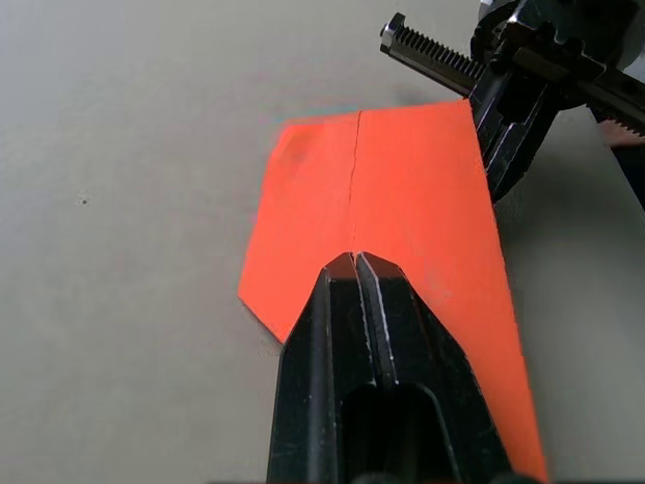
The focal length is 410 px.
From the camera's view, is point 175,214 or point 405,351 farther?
point 175,214

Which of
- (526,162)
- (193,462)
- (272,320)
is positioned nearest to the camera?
(193,462)

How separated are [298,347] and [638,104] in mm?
143

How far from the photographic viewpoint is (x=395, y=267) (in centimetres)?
8.1

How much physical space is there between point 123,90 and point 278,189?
81 millimetres

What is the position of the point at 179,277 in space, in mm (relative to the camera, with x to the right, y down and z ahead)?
(-43, 11, 124)

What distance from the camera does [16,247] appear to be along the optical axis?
0.118 m

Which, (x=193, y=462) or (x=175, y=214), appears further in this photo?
(x=175, y=214)

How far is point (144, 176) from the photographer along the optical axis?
0.143 metres

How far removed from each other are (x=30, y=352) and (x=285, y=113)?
12.7cm

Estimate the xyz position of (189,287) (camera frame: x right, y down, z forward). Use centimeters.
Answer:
(-4.0, 1.4, 12.3)

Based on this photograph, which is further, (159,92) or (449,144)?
(159,92)

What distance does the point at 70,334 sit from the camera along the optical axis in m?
0.108

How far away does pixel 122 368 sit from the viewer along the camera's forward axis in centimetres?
10.6

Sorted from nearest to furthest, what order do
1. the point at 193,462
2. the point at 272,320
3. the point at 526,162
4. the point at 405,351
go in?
the point at 405,351
the point at 193,462
the point at 272,320
the point at 526,162

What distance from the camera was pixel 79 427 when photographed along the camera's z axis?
0.097 m

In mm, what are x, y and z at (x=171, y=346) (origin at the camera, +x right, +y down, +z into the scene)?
(-41, 29, 112)

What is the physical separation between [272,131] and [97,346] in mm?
104

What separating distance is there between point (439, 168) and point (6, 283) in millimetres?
125

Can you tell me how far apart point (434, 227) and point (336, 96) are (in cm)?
10.9

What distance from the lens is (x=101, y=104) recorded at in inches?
6.22

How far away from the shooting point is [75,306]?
0.371 feet

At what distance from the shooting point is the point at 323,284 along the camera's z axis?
7.7cm
